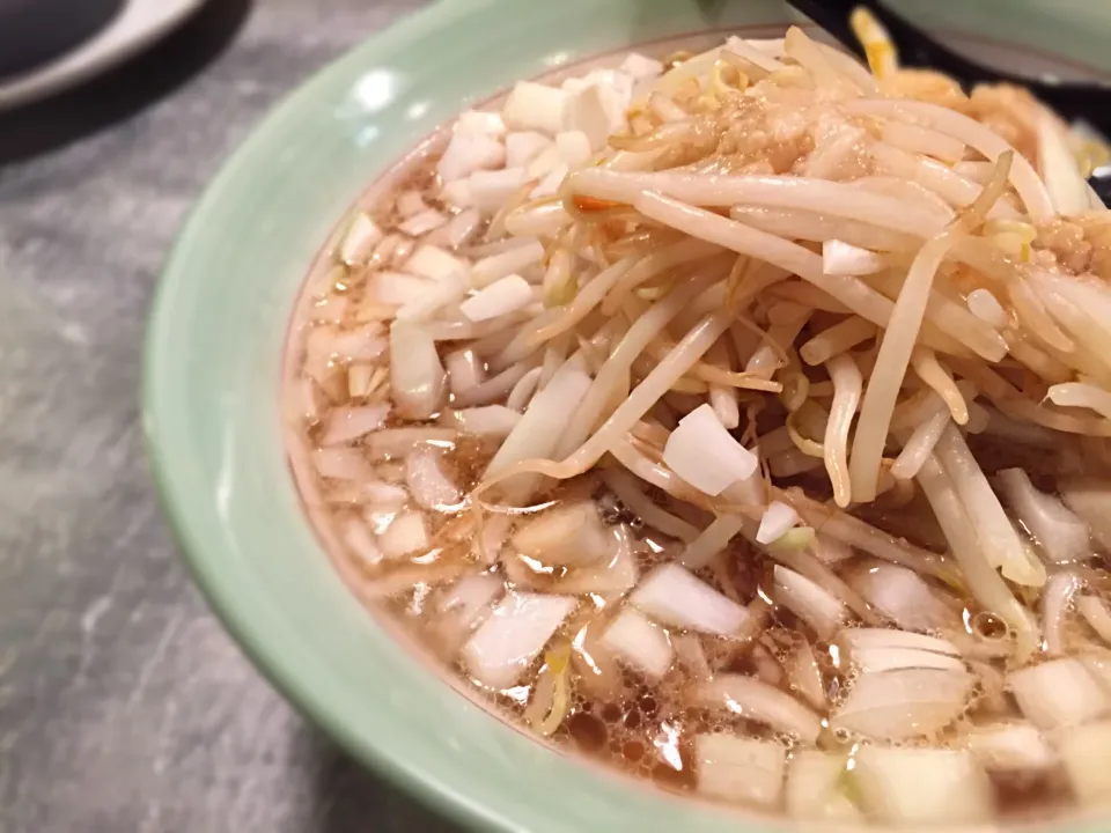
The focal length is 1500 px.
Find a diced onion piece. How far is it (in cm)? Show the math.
Pixel: (921, 786)
Endpoints: (853, 774), (991, 796)
Size in the image = √((991 − 853)² + (796 − 774)²) = 140 px
Real size ≈ 1.5 cm
Distance = focal length × real size / size in the image = 1500 × 1.5 / 140 = 16.1 cm
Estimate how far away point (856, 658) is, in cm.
17.7
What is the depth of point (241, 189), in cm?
21.3
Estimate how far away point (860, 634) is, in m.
0.179
